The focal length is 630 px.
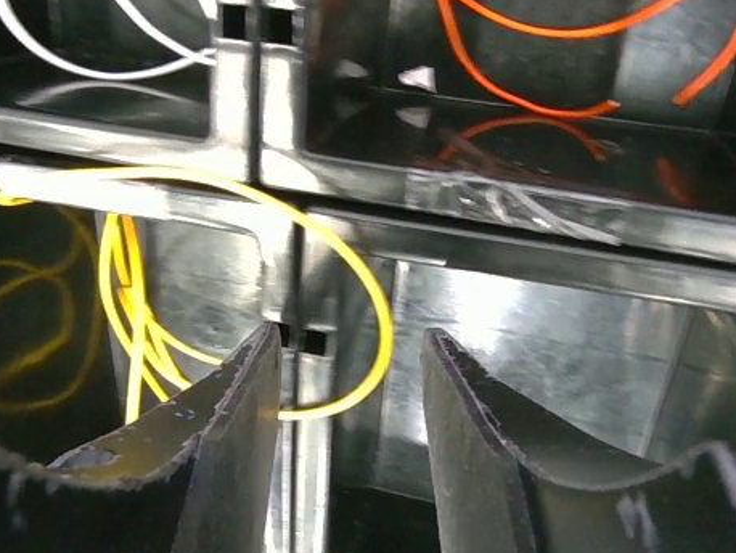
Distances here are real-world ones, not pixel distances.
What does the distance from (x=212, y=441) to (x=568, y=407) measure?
0.180m

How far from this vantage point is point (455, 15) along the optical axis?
0.185m

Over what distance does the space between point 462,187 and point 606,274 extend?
35 mm

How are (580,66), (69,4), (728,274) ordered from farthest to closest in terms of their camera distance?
(69,4)
(580,66)
(728,274)

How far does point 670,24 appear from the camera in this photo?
17.3 centimetres

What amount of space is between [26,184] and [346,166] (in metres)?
0.083

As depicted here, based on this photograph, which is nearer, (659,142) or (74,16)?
(659,142)

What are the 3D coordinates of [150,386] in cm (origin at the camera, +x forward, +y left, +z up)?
(27.5, 9.5, -4.8)

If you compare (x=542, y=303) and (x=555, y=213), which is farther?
(x=542, y=303)

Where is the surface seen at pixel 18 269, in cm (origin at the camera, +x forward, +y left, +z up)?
(20.7, 11.7, 0.2)

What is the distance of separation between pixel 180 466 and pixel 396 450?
20.0cm

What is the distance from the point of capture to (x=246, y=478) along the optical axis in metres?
0.102

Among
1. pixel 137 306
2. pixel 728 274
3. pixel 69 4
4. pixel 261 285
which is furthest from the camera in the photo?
pixel 137 306

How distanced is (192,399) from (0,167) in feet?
0.314

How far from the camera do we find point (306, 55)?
0.416 ft

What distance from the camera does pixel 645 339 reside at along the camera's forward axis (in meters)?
0.215

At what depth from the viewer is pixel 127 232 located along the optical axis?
0.796 ft

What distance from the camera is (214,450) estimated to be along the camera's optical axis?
8.0 centimetres

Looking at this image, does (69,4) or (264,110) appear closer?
(264,110)

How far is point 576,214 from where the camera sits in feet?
0.411

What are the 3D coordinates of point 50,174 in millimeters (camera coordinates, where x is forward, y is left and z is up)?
(151, 77, 25)

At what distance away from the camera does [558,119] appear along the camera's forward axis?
18.5 cm

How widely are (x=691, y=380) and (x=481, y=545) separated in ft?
0.539
